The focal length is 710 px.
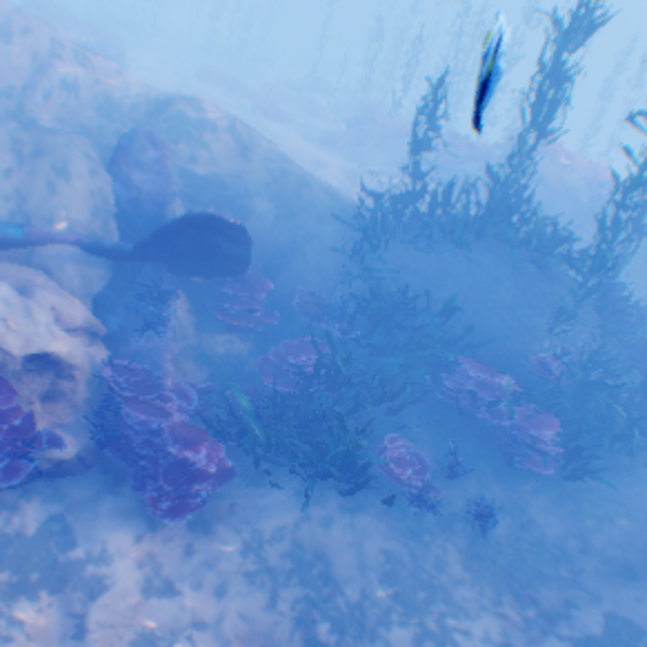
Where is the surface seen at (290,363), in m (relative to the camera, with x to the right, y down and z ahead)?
(-0.57, 0.74, 12.18)

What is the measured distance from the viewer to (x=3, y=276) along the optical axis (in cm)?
1071

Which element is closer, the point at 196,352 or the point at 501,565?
the point at 501,565

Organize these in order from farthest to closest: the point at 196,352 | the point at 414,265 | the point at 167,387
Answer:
the point at 414,265
the point at 196,352
the point at 167,387

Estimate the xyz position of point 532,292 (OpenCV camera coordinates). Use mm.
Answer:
(4045, -530, 13939)

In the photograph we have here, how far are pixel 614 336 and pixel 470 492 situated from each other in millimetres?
5182

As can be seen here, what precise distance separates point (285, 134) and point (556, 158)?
1095cm

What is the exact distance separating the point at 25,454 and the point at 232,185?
7720 millimetres

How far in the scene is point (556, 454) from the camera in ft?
40.0

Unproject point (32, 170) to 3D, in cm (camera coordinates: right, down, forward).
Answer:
(-468, -240, 1165)

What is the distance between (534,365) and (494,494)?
10.0 feet

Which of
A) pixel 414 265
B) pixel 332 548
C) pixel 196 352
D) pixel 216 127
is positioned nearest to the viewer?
pixel 332 548

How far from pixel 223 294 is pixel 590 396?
23.3 ft

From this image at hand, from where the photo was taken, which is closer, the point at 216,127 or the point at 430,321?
the point at 430,321

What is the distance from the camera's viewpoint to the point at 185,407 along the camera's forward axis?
1122cm

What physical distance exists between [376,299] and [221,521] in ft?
17.0

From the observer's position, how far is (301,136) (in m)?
30.8

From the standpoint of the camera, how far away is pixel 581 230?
74.6ft

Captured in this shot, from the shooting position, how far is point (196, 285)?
42.3ft

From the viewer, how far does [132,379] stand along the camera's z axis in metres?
10.6

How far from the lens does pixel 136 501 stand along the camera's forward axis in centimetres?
990

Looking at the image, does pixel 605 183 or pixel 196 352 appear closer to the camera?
pixel 196 352

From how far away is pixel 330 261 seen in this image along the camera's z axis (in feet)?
47.3
